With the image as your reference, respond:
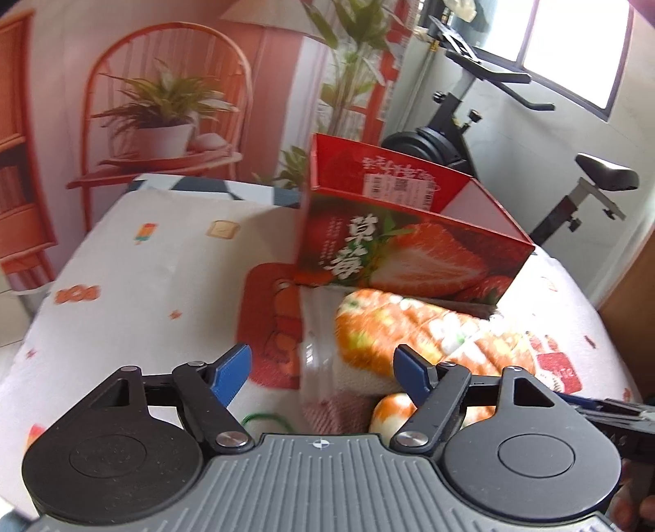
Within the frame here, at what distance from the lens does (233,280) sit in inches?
14.14

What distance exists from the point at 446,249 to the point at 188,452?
345 mm

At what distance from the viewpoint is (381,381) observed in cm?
23.0

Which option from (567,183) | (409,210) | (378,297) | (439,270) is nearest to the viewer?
(378,297)

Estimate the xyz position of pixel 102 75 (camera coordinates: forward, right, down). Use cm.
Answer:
(40.5, -45.4, -41.8)

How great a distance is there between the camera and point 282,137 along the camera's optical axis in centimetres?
79.2

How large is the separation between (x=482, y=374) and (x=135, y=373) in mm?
234

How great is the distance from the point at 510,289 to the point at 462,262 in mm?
215

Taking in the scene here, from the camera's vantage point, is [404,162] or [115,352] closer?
[115,352]

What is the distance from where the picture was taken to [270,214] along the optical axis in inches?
19.17

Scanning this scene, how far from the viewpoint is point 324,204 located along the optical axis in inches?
12.08

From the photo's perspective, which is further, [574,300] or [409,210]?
[574,300]

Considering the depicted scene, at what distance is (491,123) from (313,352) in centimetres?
135.5

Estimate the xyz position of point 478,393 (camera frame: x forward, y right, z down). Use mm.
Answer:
(87, 52, 39)

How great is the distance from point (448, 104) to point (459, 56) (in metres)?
0.281

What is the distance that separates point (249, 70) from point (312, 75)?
0.181 metres

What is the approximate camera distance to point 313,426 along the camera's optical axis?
0.238 m

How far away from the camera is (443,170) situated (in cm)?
50.2

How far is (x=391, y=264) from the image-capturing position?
0.357 metres

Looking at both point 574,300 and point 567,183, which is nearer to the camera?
point 574,300

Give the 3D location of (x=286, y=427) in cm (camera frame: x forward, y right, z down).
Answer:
(24.1, -3.0, 13.0)

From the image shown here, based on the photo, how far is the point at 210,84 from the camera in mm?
578

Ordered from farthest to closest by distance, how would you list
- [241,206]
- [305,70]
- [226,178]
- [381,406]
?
1. [226,178]
2. [305,70]
3. [241,206]
4. [381,406]
